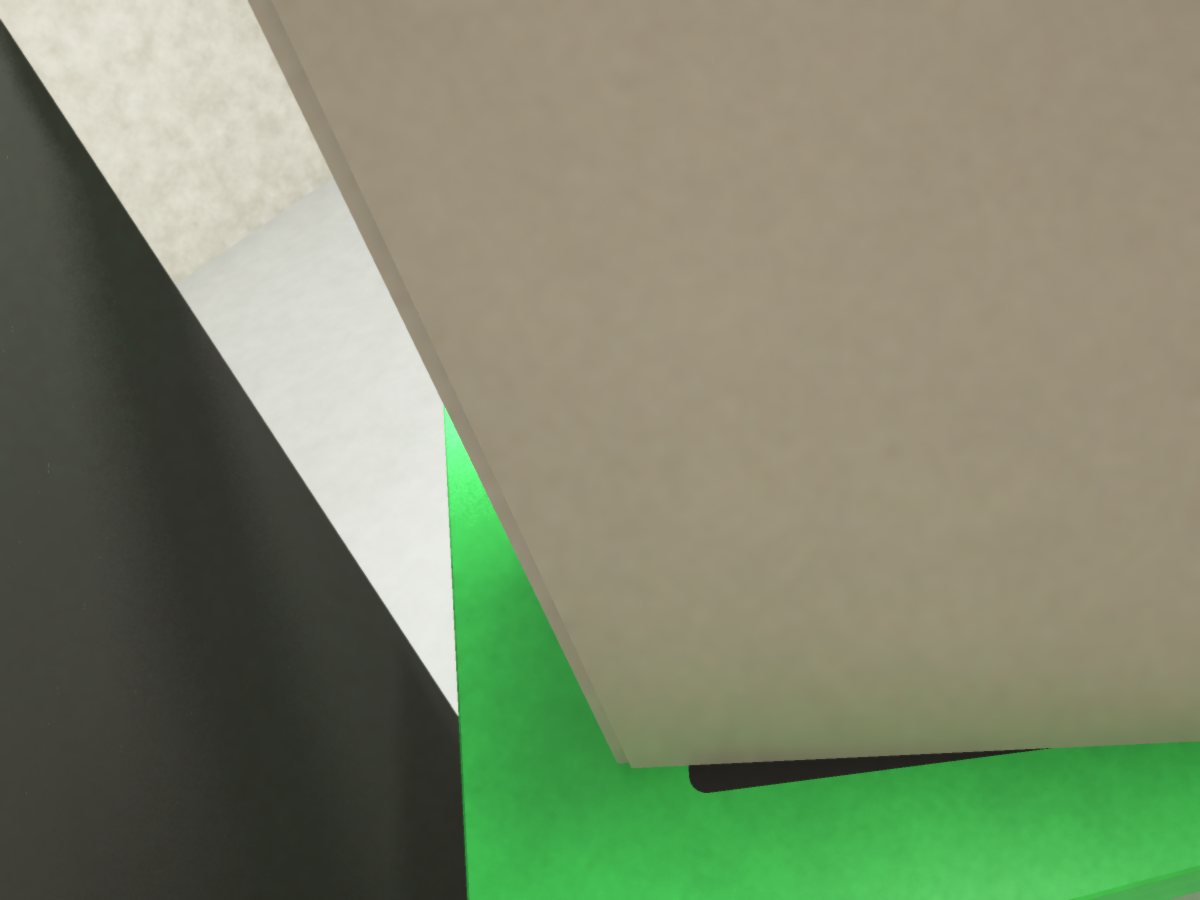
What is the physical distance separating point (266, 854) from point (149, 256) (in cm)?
57.9

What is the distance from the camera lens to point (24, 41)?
2700 mm

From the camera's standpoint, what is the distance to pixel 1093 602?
1.480 ft

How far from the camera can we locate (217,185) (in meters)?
3.215

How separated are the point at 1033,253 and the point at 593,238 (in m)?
0.146

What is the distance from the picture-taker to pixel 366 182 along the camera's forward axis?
33.2cm

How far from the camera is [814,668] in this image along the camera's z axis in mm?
506

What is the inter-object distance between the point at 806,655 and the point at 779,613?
3.7 cm

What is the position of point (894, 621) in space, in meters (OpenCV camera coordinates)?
(0.140, 0.082, 0.473)

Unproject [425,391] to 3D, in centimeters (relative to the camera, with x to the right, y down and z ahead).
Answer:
(-42.8, -14.3, 244.2)

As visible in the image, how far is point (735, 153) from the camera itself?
0.314m

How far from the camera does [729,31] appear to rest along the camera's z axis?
28.7cm

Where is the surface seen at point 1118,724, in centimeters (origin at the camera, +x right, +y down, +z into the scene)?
(27.0, 14.3, 51.8)

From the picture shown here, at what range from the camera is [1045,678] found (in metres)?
0.495

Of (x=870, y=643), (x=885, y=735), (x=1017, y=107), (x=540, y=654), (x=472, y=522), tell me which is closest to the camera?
(x=1017, y=107)

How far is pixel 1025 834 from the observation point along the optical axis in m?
0.511

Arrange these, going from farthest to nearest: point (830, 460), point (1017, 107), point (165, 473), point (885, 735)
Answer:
point (165, 473), point (885, 735), point (830, 460), point (1017, 107)

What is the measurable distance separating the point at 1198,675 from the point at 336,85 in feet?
1.530

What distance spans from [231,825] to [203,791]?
0.047 metres

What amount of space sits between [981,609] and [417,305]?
291mm

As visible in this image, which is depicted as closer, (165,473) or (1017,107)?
(1017,107)

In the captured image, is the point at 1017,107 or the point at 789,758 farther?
the point at 789,758
